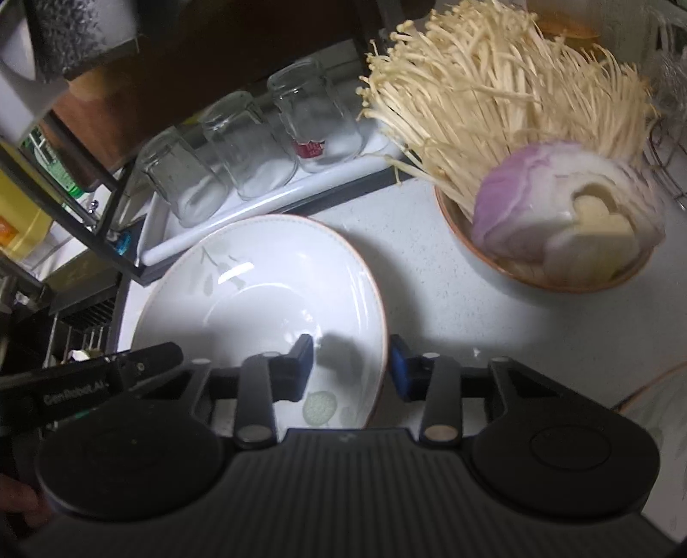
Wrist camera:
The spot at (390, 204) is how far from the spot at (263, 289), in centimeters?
11.1 centimeters
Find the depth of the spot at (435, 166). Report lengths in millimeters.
137 millimeters
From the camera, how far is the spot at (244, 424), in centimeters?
5.9 centimeters
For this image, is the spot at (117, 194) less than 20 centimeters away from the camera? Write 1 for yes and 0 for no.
0
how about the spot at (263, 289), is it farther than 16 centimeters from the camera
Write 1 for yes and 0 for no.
1
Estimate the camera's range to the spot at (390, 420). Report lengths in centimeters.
15.5 centimeters
